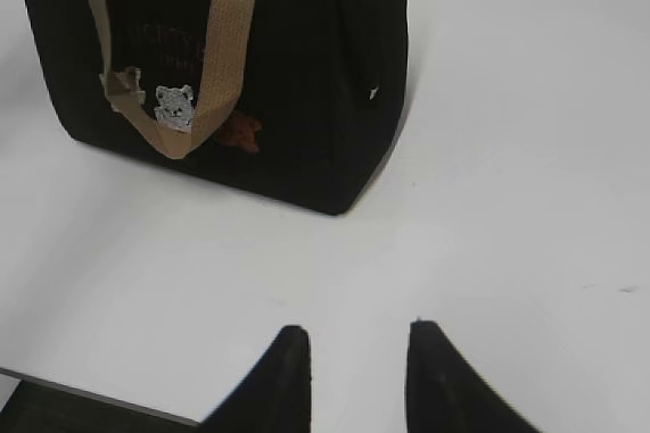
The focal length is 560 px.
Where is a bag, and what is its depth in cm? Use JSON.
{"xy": [318, 124], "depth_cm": 37.0}
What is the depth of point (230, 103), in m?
0.369
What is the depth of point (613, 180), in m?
0.434
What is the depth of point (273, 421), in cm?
8.0
